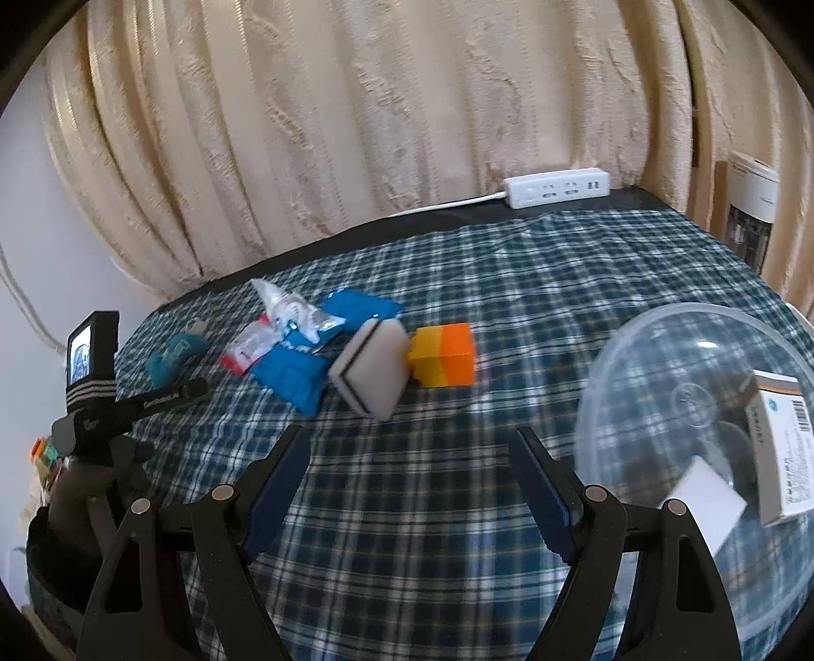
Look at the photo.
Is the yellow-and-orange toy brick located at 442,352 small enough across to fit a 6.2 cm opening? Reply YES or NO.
YES.
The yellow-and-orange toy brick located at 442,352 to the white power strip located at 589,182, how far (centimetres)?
Roughly 41.7 cm.
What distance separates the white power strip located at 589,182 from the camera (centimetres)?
Roughly 38.7 cm.
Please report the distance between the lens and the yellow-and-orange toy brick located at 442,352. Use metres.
Roughly 0.202 m.
